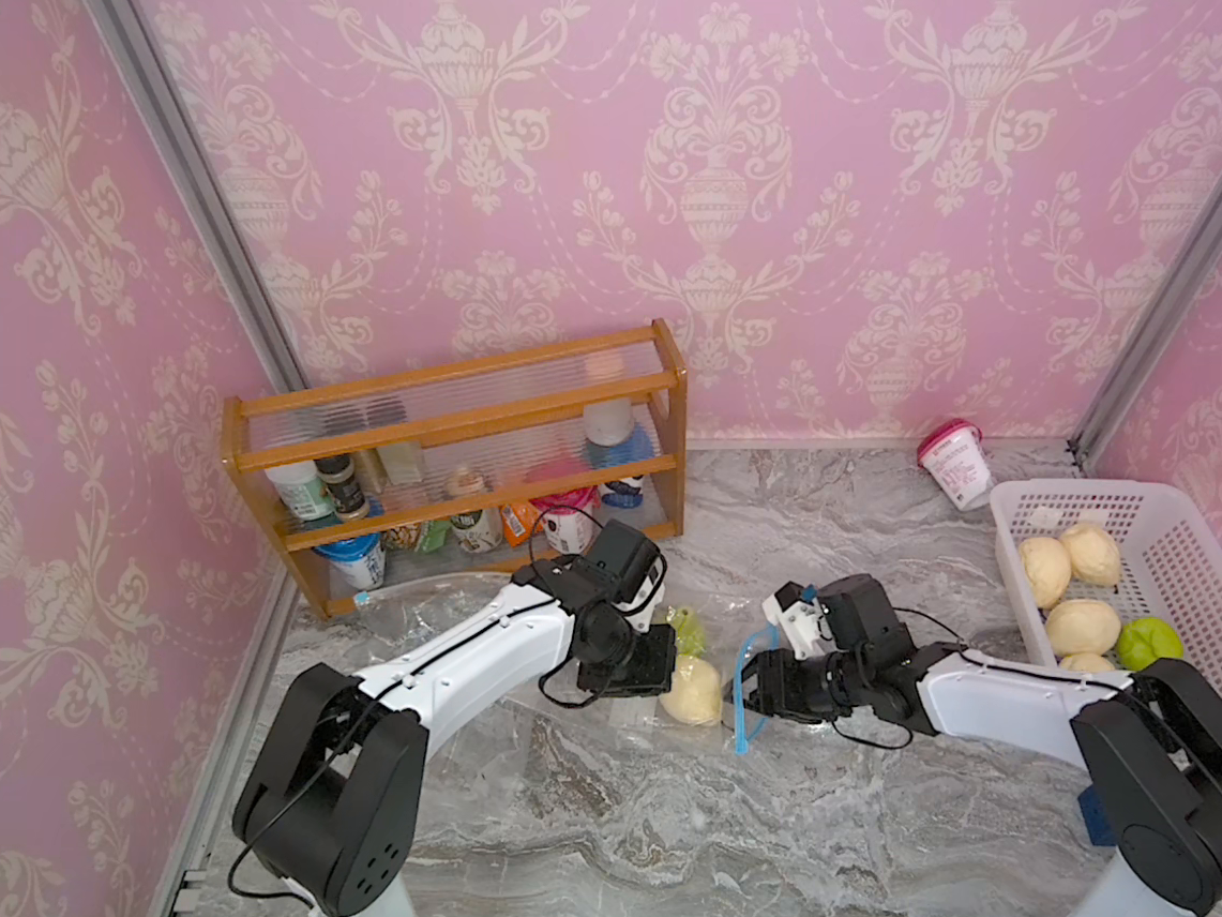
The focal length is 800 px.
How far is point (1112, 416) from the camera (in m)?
1.183
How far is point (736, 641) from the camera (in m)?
0.927
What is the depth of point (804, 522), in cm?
113.8
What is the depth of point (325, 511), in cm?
93.4
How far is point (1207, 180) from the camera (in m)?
0.933
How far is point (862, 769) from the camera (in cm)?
90.8
